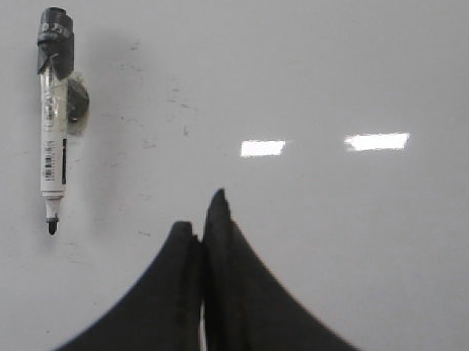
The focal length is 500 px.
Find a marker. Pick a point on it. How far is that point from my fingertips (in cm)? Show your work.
Where the fingertips would meet: pixel (204, 287), depth ≈ 11.6 cm
Marker: pixel (56, 28), depth ≈ 30.1 cm
Ahead = object depth − fingertip depth = 30.1 − 11.6 = 18.5 cm
Right of the fingertips ≈ -9.0 cm
Down from the fingertips ≈ -10.3 cm
Distance = √(ahead² + right² + down²) = √(18.5² + (-9.0)² + (-10.3)²) = 23.0 cm
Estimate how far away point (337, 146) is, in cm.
31.6
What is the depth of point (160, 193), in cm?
31.9
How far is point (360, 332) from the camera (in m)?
0.300
